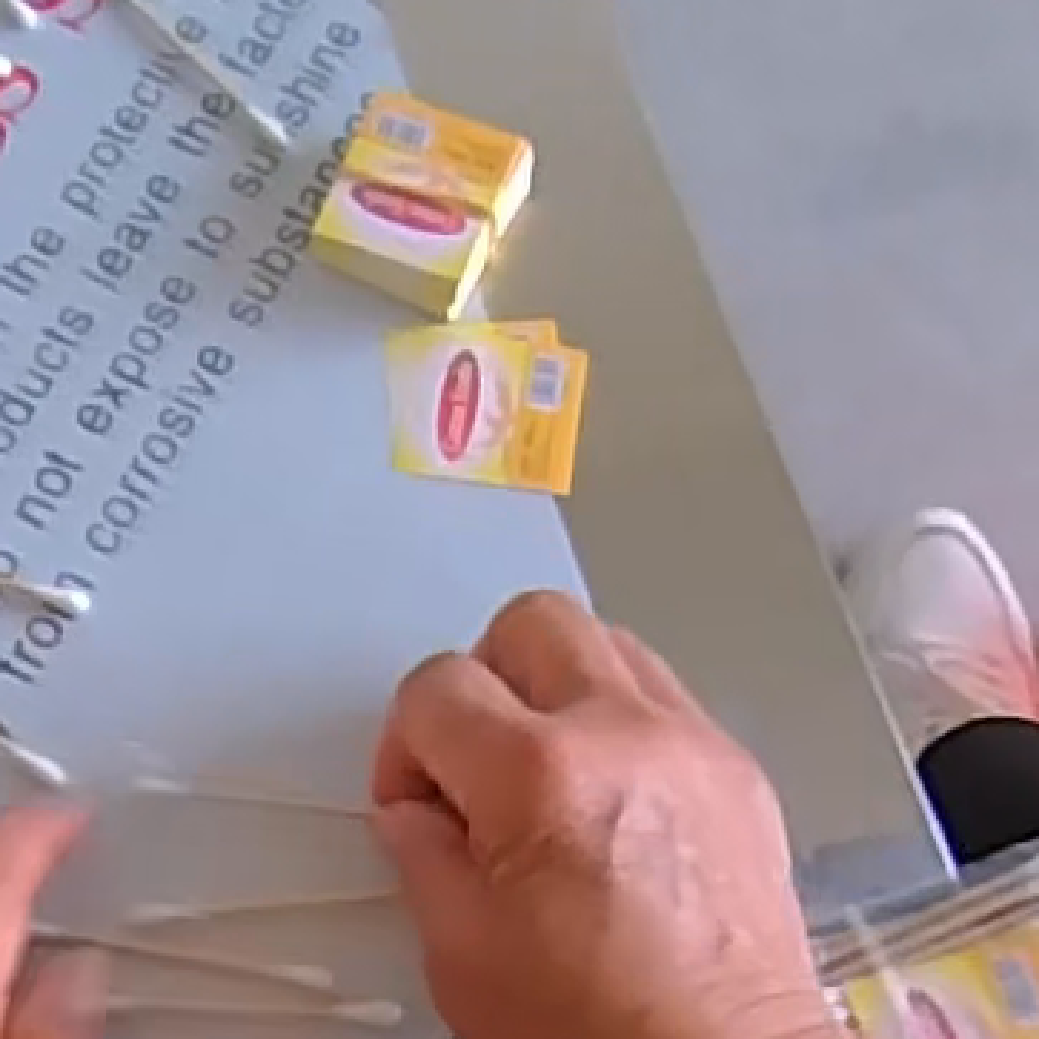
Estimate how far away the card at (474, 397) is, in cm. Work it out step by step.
Opposite edges: (388, 405), (584, 405)
Physical size: about 4.8 cm
Size in the image = 584 - 388 = 196 px
Focal length: about 1770 px
Distance = focal length * physical size / size in the image = 1770 * 4.8 / 196 = 43.3 cm
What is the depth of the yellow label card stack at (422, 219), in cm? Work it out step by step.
Opposite edges: (462, 115), (377, 289)
Physical size: about 4.9 cm
Size in the image = sqrt((462 - 377)^2 + (289 - 115)^2) = 194 px
Distance = focal length * physical size / size in the image = 1770 * 4.9 / 194 = 44.7 cm
